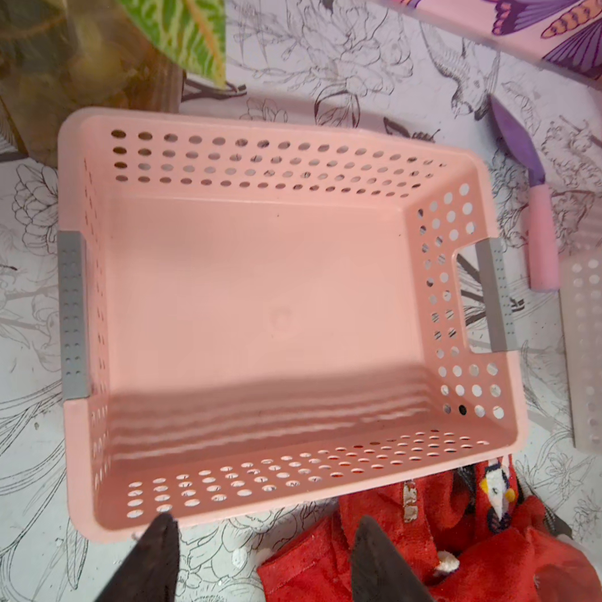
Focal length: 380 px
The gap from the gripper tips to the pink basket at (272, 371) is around 20.8cm.
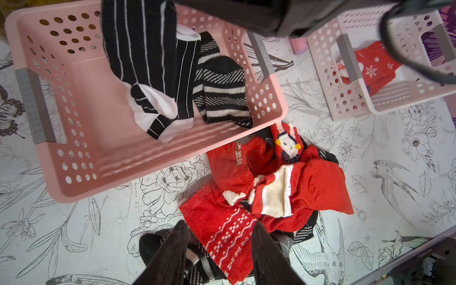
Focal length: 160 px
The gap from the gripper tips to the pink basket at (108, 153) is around 23.1cm.
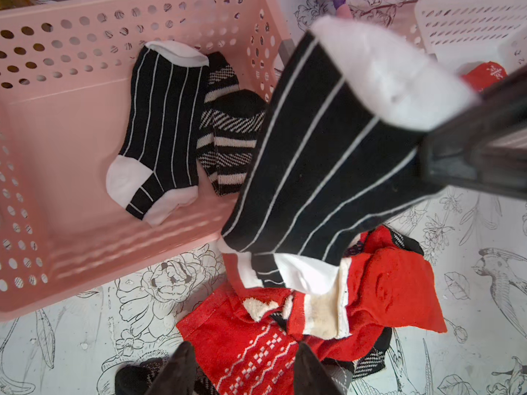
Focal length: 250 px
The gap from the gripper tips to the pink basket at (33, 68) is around 30.5cm.
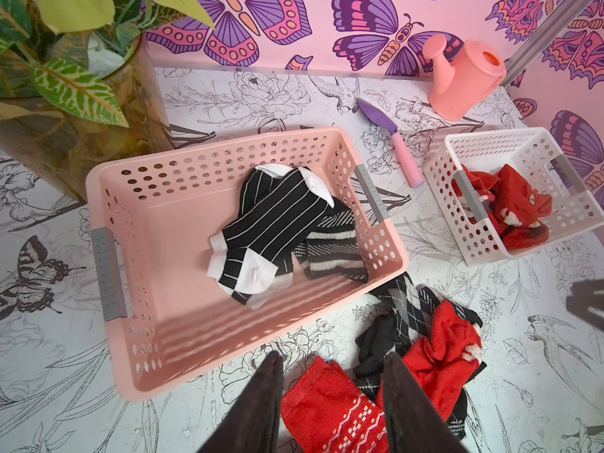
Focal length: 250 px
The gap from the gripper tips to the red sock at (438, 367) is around 27.2cm.
